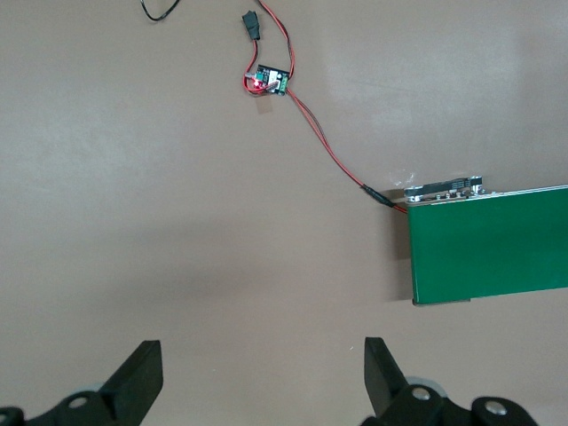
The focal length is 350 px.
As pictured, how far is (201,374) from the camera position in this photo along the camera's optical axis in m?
0.618

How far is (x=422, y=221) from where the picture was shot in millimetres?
489

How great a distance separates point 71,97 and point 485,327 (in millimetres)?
783

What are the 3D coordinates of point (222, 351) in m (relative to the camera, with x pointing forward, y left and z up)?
(0.609, 0.115, -0.238)

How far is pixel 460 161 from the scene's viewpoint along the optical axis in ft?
1.768

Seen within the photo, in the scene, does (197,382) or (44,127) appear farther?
(197,382)

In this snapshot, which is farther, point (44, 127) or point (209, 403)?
point (209, 403)

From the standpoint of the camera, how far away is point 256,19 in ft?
1.644

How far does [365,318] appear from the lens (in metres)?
0.589

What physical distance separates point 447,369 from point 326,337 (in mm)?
223

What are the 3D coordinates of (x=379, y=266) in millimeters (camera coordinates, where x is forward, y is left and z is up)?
(573, -154, -83)

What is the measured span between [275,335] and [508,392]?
1.397 ft

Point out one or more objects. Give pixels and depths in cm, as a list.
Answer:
- small circuit board (268, 82): 51.9 cm
- long dark green conveyor belt (489, 244): 48.8 cm

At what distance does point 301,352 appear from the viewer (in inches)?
23.79

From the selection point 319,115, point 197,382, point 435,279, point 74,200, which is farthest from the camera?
point 197,382

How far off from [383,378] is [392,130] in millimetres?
477

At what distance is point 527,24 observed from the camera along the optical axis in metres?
0.502

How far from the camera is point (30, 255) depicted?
0.589m
